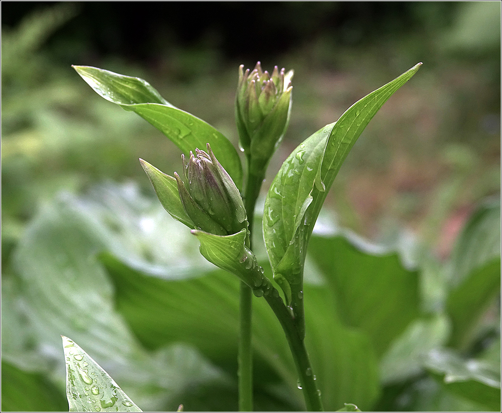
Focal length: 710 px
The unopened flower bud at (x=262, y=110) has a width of 0.023 metres.
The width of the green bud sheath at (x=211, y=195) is 0.021 metres.
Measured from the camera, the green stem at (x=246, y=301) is 0.307 metres away.
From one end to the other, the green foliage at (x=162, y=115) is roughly 0.083 metres.
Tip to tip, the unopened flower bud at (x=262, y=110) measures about 0.040 metres.
